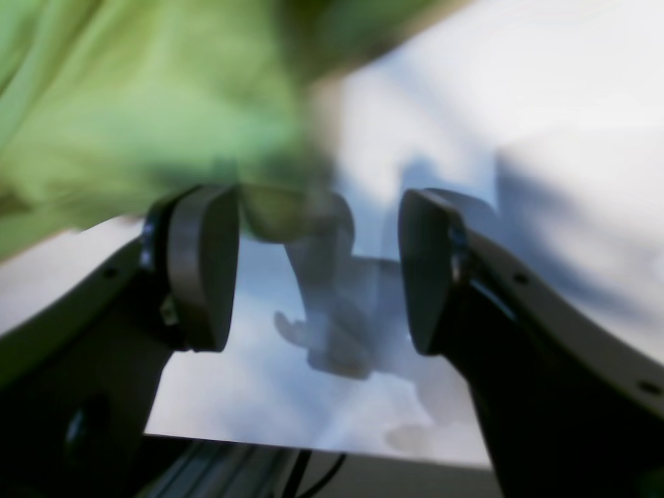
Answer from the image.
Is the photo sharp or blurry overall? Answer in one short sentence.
The photo is blurry, especially towards the top.
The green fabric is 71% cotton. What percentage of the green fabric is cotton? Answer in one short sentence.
The green fabric is 71% cotton.
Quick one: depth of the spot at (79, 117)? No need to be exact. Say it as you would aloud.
Fifteen centimetres.
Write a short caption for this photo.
Black gripper reaching towards green fabric
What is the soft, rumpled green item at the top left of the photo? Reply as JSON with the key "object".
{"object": "cloth"}
